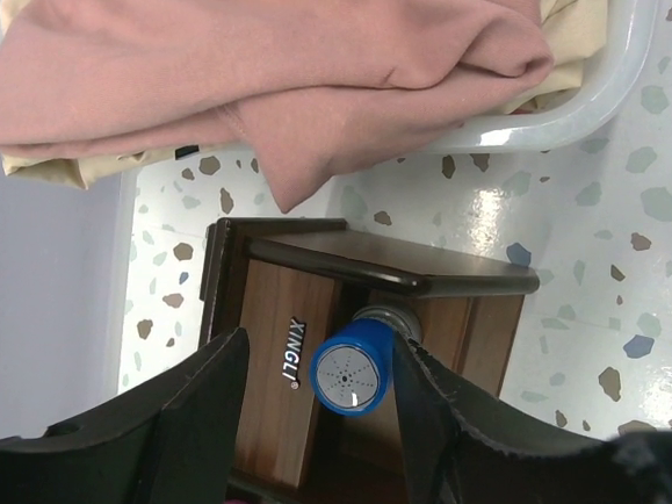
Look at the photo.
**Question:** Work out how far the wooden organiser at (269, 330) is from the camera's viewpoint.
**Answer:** About 18.3 centimetres.

